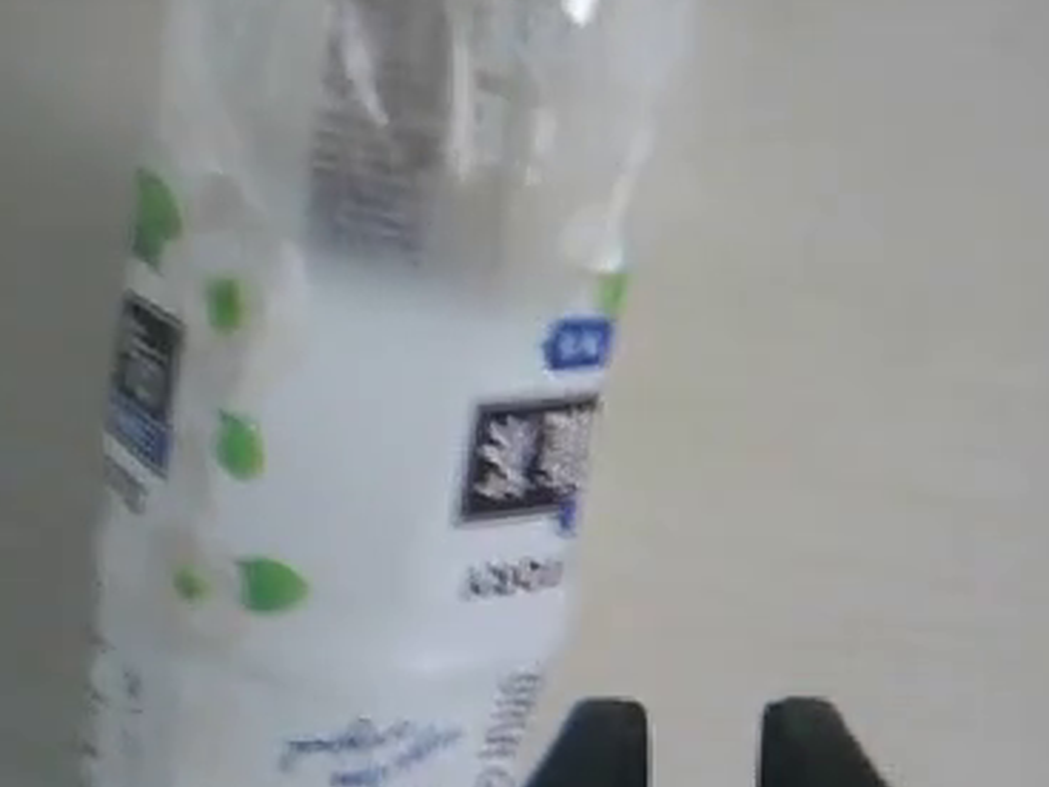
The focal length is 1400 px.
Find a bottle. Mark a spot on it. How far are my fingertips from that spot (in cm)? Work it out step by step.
Where the fingertips would meet: at (690, 784), depth ~ 12.0 cm
Bottle: at (363, 494), depth ~ 16.5 cm
Ahead = object depth - fingertip depth = 16.5 - 12.0 = 4.5 cm
Right of the fingertips ~ -3.9 cm
Down from the fingertips ~ -2.2 cm
Straight-line distance = sqrt(ahead**2 + right**2 + down**2) = sqrt(4.5**2 + (-3.9)**2 + (-2.2)**2) = 6.3 cm
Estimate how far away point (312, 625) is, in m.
0.169
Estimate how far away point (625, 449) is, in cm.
22.9
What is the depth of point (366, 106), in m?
0.156
